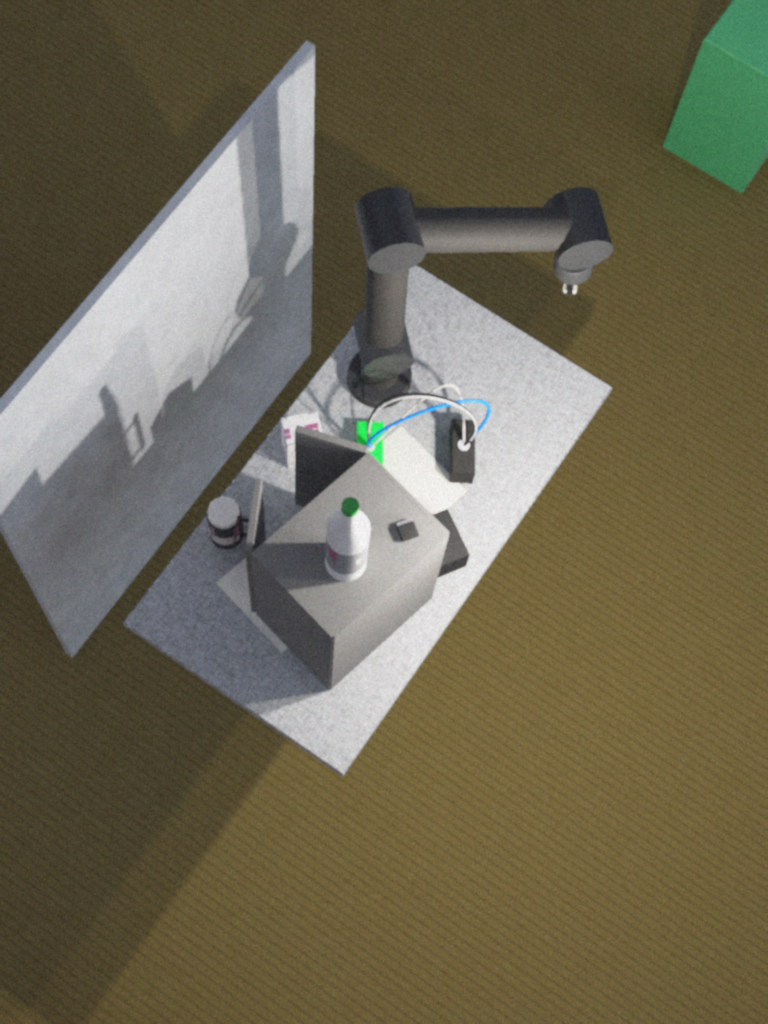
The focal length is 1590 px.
Q1. Could you estimate how much farther the jar located at (224, 523) is from the camera than the bottle located at (347, 541)?
A1. 0.50 metres.

Q2. What depth does the camera see the plug located at (407, 530) at?
A2. 2.95 metres.

Q3. distance from camera to the spot at (651, 482)?
A3. 4.36 metres.

